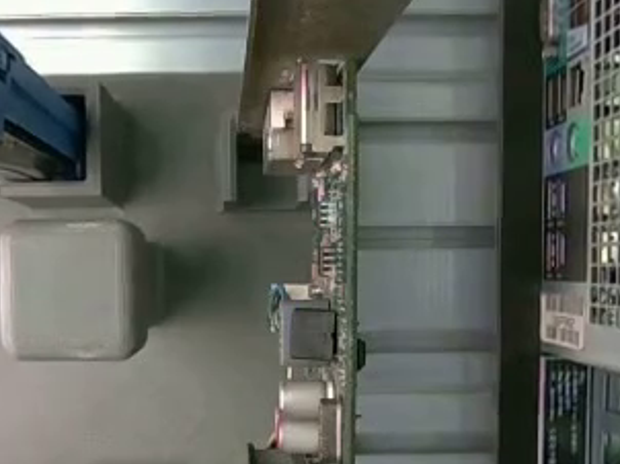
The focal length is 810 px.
Input: What is the distance between the camera and pixel (218, 276)?
Output: 30.1 cm.
Input: Depth reading at pixel (173, 21)?
Output: 30.9 cm.
Input: What depth would a depth sensor at the camera report for pixel (504, 5)?
Output: 30.1 cm.
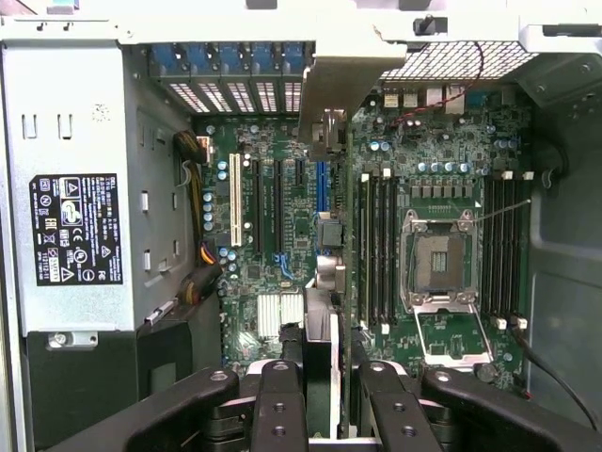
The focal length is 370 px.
Input: What is the distance between the camera and pixel (504, 185)?
Output: 35.5 cm.
Input: Depth reading at pixel (279, 161)?
Output: 34.7 cm.
Input: What depth would a depth sensor at the camera report for pixel (530, 118)?
Output: 35.6 cm.
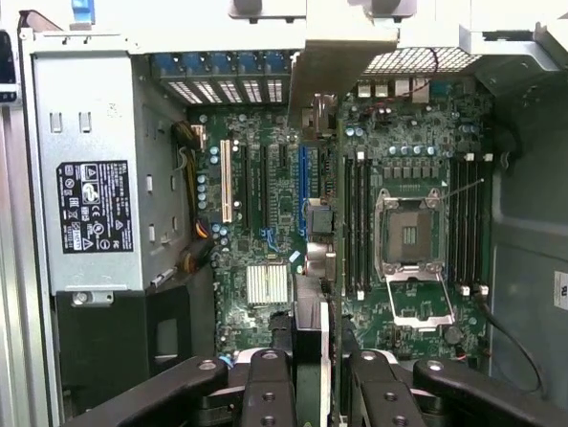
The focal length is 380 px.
Input: What is the distance between the camera and pixel (313, 344)?
Output: 11.9 cm.
Input: Depth reading at pixel (260, 86)?
Output: 32.5 cm.
Input: What depth would a depth sensor at the camera report for pixel (81, 393)?
Output: 27.6 cm.
